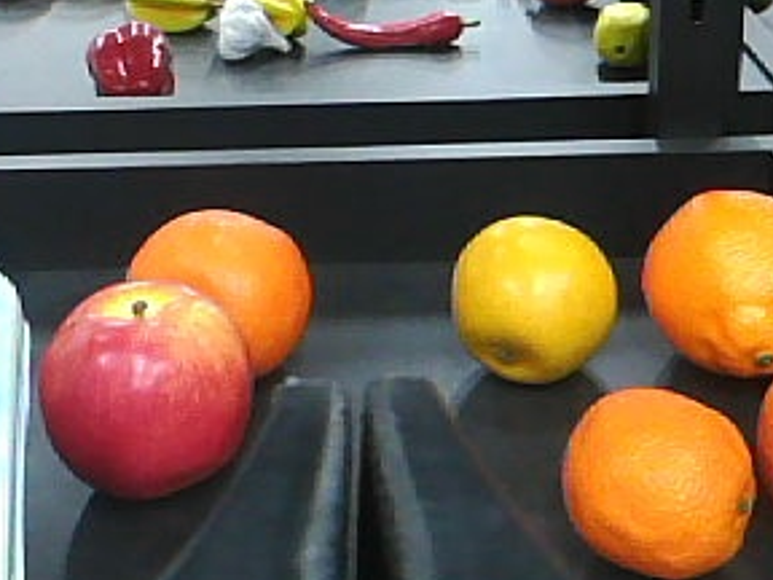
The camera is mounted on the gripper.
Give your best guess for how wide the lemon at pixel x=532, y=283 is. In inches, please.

3.2 in

